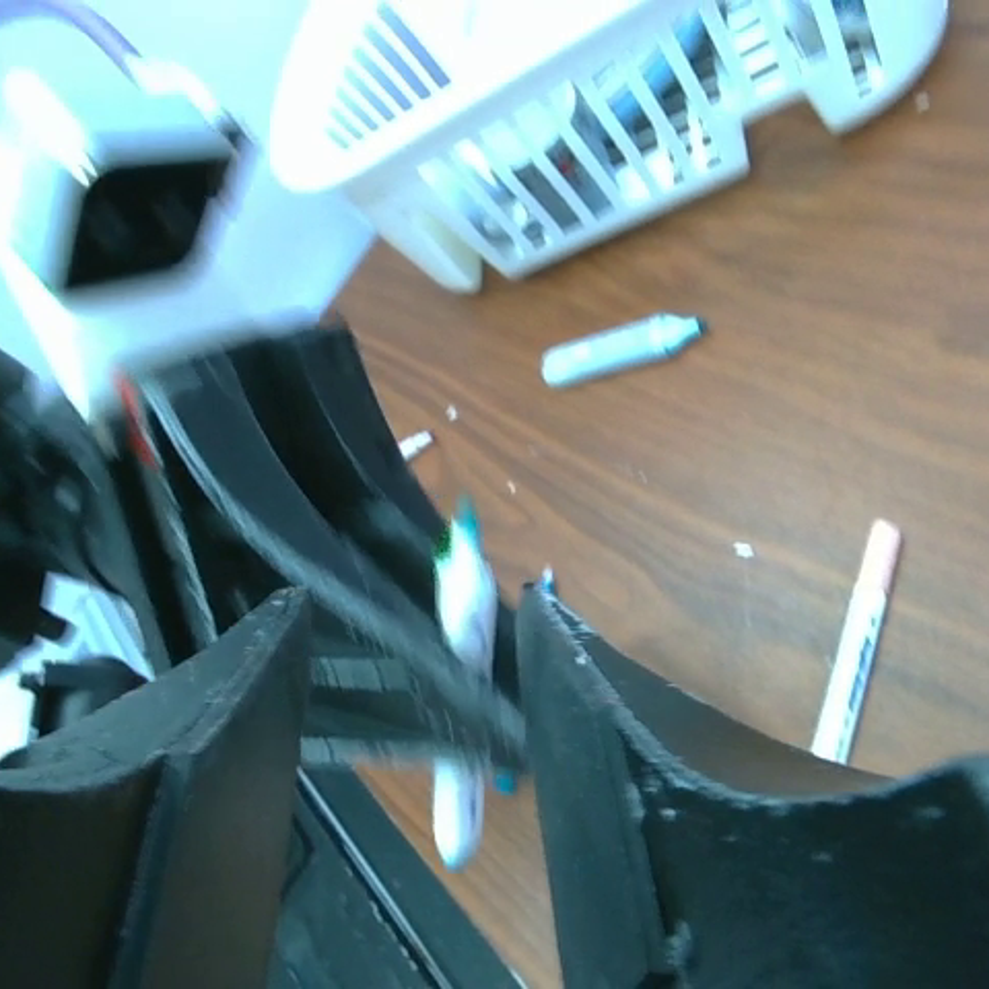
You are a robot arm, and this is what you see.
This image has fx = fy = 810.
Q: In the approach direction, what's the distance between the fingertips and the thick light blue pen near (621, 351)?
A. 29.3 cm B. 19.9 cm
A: A. 29.3 cm
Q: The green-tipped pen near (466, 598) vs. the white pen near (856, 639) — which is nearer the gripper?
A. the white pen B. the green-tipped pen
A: B. the green-tipped pen
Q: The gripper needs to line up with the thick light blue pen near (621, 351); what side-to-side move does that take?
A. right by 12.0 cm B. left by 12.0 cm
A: A. right by 12.0 cm
